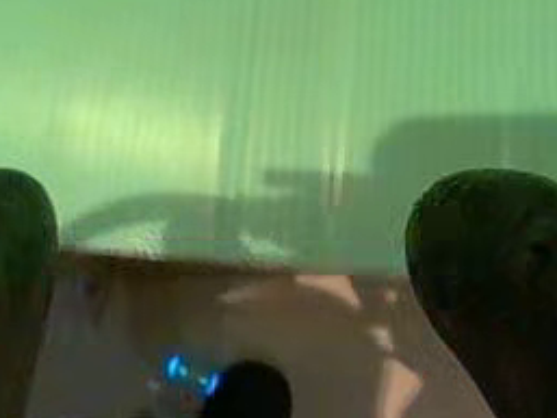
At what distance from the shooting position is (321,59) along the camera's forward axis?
195 mm

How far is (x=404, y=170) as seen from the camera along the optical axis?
19.1cm

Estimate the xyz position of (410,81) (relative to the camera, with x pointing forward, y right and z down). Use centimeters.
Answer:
(19.2, 2.8, -2.8)

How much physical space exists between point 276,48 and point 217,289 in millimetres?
537

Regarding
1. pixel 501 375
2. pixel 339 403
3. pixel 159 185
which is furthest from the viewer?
pixel 339 403

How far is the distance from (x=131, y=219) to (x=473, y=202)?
11.7 cm

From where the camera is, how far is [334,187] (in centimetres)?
19.1

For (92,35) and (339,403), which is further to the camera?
(339,403)

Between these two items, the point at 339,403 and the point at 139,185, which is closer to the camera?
the point at 139,185

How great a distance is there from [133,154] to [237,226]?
1.15 inches

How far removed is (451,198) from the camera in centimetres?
9.7

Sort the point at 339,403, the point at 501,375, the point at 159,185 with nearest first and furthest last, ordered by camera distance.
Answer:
the point at 501,375 → the point at 159,185 → the point at 339,403

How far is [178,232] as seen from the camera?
196mm

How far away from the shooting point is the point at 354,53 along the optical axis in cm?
19.4

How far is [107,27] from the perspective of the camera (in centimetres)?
20.2

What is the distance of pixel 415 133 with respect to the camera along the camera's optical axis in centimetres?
19.1

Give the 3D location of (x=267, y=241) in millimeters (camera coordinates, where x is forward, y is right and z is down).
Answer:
(192, -3, 7)

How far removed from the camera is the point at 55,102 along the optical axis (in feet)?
0.66

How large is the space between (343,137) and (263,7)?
3.5 cm

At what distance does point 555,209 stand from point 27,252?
5.1cm

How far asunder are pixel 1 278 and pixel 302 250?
4.59 inches

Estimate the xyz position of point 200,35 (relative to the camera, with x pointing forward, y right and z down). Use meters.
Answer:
(0.199, -0.018, -0.040)
